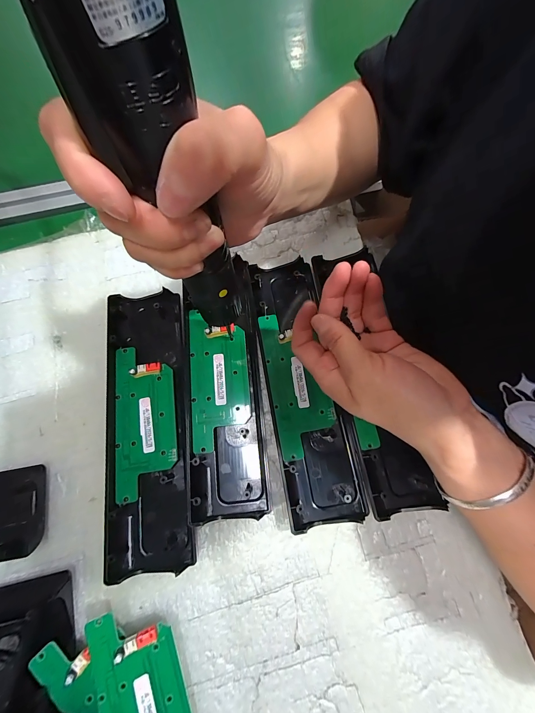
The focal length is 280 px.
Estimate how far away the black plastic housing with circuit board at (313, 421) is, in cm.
26.9
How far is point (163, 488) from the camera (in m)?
0.252
